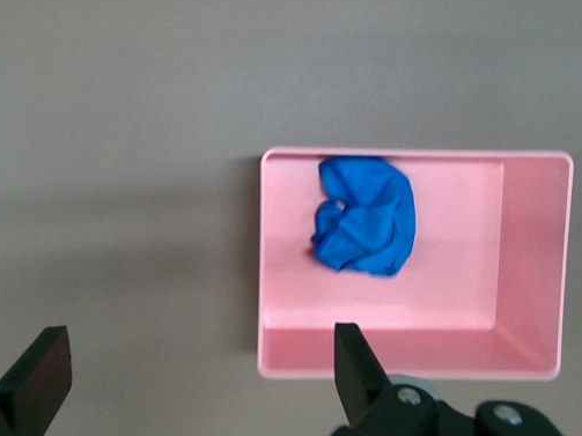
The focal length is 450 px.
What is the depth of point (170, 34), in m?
0.55
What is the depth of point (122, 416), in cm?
58.8
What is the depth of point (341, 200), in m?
0.55
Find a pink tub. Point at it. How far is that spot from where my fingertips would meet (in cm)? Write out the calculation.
Where the fingertips would meet: at (202, 332), depth: about 16.4 cm
Pink tub: at (459, 236), depth: about 56.5 cm
Forward = object depth - fingertip depth = 56.5 - 16.4 = 40.1 cm
Right of the fingertips: about 30.0 cm
Down from the fingertips: about 2.5 cm
Distance = sqrt(forward^2 + right^2 + down^2) = sqrt(40.1^2 + 30.0^2 + 2.5^2) = 50.1 cm
